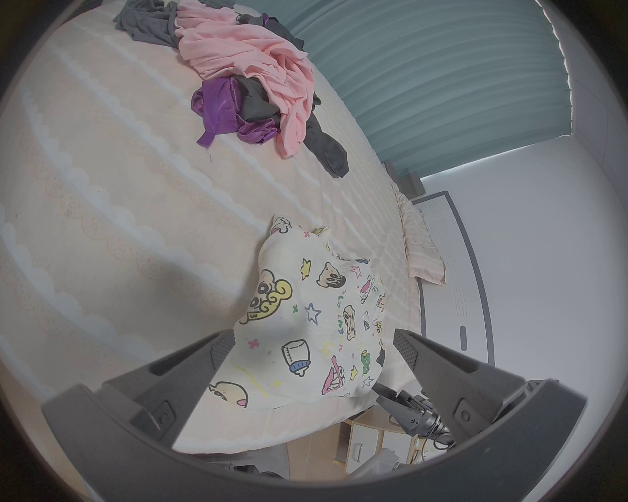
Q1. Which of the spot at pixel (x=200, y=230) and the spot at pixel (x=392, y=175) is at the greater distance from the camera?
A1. The spot at pixel (x=392, y=175)

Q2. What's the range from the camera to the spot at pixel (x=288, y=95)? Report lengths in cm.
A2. 19.7 cm

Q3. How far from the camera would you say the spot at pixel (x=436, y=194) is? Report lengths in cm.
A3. 132.7 cm

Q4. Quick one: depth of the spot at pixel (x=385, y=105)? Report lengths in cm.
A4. 101.4 cm

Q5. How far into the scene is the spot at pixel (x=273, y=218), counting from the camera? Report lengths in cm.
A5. 20.2 cm

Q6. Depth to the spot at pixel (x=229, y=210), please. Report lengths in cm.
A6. 16.3 cm

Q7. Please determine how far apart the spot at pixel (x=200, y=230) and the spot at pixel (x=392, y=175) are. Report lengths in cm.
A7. 180.9 cm

